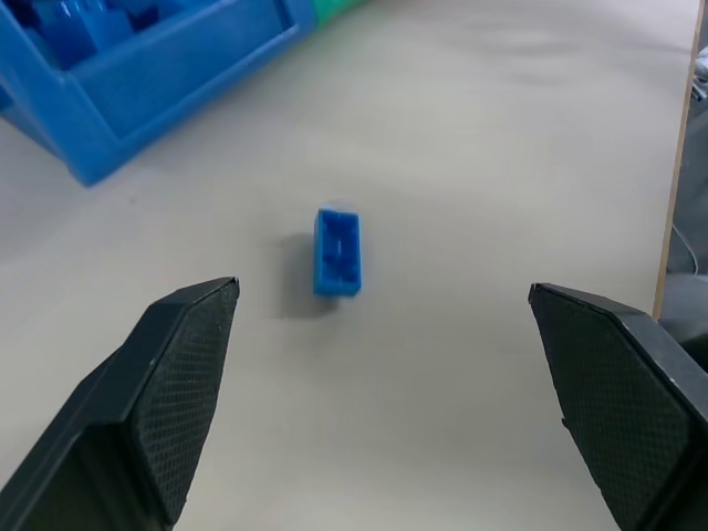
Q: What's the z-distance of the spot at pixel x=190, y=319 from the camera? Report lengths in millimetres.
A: about 73 mm
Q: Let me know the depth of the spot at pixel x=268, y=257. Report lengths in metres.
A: about 0.173 m
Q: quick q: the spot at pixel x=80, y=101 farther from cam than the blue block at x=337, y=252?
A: no
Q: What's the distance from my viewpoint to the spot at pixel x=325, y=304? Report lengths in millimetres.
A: about 169 mm
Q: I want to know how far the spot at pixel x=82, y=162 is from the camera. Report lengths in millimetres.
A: about 141 mm
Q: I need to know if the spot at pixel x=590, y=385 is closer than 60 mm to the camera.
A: no
